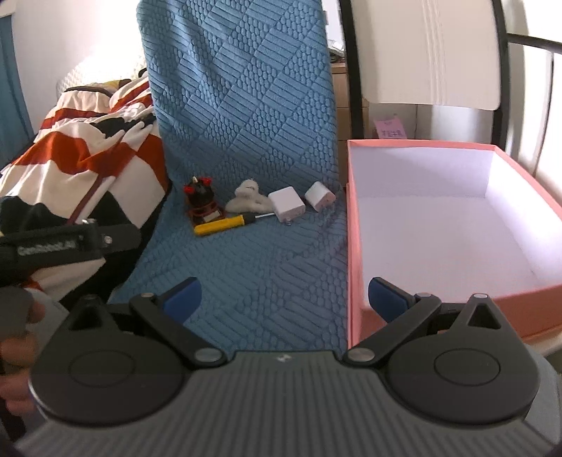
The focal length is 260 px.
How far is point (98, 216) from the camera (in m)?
0.356
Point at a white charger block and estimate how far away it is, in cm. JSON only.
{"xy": [289, 207], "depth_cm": 45.4}
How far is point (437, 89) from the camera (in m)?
0.363
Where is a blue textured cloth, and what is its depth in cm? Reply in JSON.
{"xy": [241, 78], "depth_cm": 40.9}
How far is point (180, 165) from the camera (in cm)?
50.6
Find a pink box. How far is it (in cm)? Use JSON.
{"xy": [451, 221], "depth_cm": 39.0}
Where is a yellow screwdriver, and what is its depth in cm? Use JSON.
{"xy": [217, 226], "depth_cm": 45.7}
